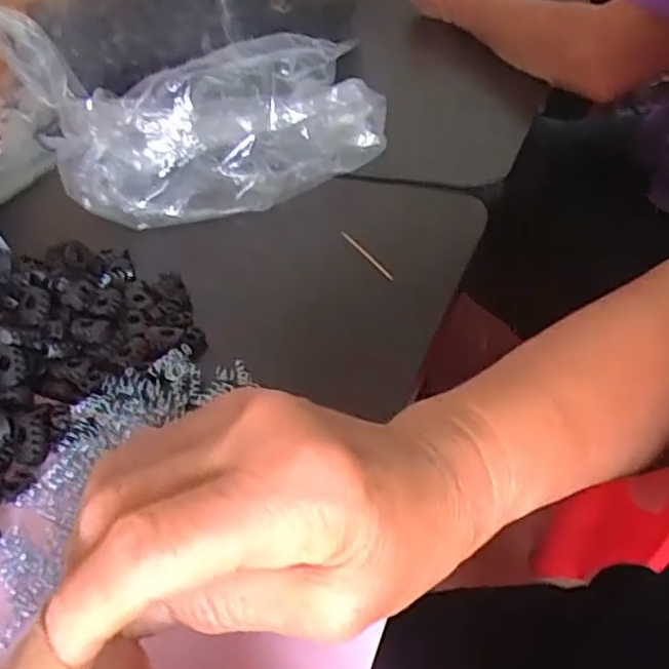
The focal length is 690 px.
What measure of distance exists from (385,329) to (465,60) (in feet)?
1.142

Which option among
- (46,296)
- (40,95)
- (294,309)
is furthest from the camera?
(40,95)

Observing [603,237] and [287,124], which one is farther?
[603,237]

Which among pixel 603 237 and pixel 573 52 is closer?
pixel 573 52

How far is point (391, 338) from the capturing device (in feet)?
1.793

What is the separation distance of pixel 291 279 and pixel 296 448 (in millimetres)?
354

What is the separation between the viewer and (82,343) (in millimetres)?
365

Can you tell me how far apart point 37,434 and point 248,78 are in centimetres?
31.7

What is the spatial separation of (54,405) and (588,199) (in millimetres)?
646

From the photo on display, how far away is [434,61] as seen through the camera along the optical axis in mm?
737

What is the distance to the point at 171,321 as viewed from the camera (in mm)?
383

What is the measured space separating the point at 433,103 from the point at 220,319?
342mm

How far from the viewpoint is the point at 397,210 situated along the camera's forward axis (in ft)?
1.585

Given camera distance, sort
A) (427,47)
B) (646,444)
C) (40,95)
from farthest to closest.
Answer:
(427,47), (40,95), (646,444)

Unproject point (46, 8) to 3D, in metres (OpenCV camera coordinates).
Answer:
(-0.266, -0.301, 0.640)

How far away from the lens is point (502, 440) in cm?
23.8

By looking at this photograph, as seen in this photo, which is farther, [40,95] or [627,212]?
[627,212]

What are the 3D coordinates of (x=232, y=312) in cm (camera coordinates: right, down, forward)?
(-7.8, -1.7, 53.3)

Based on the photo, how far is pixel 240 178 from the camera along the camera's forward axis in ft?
1.567

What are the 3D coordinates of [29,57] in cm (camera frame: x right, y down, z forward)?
(-25.4, -23.0, 57.7)

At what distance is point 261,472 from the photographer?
0.564ft

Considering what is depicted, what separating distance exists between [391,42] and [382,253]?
0.356 metres

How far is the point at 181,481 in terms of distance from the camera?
0.180m
